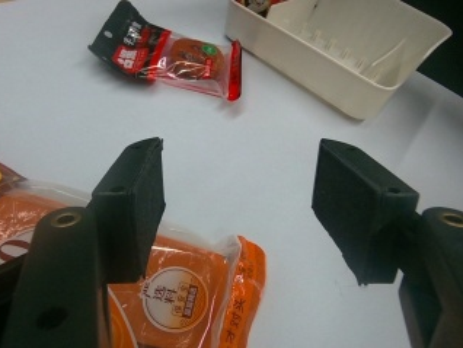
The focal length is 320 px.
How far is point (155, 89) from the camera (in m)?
0.31
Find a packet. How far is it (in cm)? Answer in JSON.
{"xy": [150, 53], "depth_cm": 32.4}
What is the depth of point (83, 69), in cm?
30.7
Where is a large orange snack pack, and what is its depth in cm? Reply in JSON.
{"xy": [188, 307], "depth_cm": 17.0}
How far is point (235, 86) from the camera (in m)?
0.32
